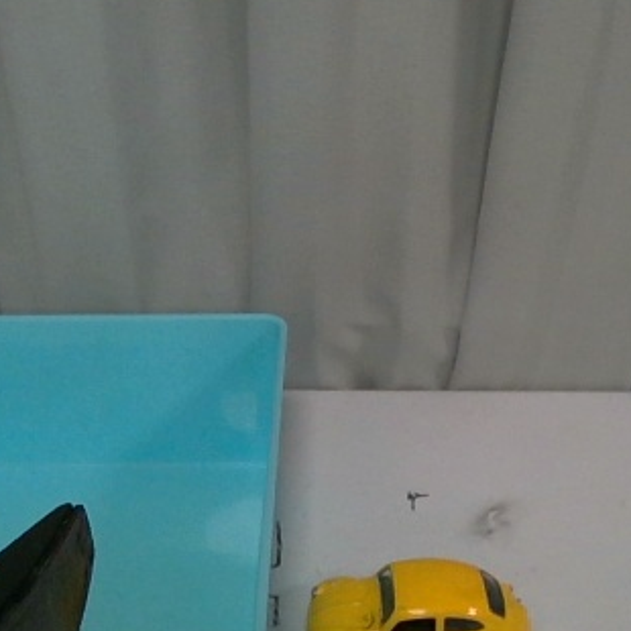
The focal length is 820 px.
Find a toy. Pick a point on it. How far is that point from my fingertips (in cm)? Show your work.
Where the fingertips would meet: at (402, 510), depth: about 10.2 cm
Toy: at (428, 613), depth: about 36.4 cm
Ahead = object depth - fingertip depth = 36.4 - 10.2 = 26.2 cm
Right of the fingertips: about 3.5 cm
Down from the fingertips: about 10.2 cm
Straight-line distance = sqrt(ahead^2 + right^2 + down^2) = sqrt(26.2^2 + 3.5^2 + 10.2^2) = 28.3 cm
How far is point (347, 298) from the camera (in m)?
0.523
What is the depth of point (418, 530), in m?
0.463
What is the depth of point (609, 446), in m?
0.531
